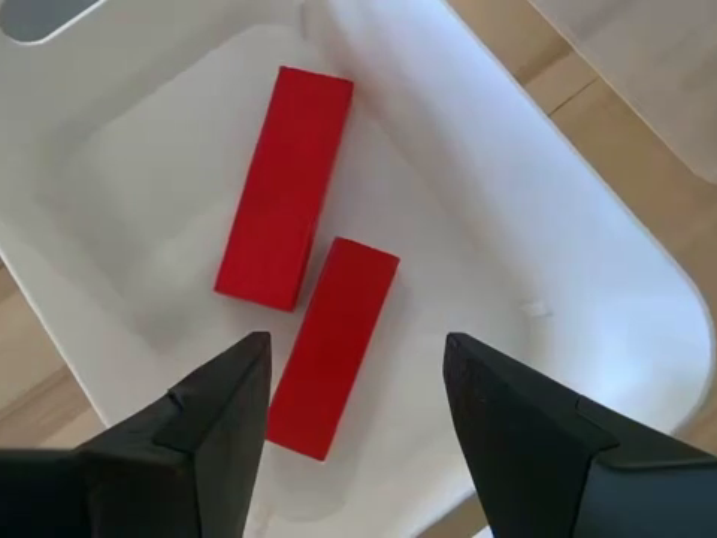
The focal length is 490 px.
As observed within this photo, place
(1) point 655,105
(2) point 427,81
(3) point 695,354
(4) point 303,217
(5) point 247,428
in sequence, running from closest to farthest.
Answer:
(5) point 247,428, (3) point 695,354, (2) point 427,81, (4) point 303,217, (1) point 655,105

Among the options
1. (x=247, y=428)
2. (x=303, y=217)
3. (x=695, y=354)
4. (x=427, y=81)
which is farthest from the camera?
(x=303, y=217)

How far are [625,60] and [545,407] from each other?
18.9cm

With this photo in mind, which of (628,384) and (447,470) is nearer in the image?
(628,384)

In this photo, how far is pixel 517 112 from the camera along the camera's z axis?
122 mm

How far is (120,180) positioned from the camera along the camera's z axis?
0.634ft

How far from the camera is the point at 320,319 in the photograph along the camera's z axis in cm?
17.3

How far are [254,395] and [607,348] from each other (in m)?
0.11

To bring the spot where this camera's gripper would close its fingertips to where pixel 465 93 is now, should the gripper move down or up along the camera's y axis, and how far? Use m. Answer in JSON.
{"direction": "up", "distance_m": 0.068}

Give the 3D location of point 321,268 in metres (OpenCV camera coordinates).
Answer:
(-0.014, 0.000, 0.175)

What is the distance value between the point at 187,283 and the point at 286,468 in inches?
3.20

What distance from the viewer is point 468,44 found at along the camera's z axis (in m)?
0.12

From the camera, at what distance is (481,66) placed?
12.3 cm

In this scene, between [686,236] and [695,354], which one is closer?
[695,354]

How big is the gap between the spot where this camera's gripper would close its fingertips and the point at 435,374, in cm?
8.4

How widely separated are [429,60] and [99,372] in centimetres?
13.2

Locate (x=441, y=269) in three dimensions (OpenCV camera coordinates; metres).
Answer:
(0.032, 0.000, 0.191)

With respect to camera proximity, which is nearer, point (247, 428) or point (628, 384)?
point (247, 428)

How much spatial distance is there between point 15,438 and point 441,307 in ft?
0.58

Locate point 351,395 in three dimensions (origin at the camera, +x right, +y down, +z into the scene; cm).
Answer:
(-0.3, 4.8, 18.5)

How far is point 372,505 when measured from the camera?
0.589ft

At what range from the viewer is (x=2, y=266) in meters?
0.19

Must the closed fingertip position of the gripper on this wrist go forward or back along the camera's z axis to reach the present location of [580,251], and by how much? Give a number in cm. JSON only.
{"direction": "forward", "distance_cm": 2.8}

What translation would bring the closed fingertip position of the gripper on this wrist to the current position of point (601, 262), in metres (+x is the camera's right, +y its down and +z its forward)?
(0.061, -0.022, 0.021)

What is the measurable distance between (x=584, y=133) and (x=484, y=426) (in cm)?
15.8

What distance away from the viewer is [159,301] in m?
0.19

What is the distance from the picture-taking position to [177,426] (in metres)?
0.06
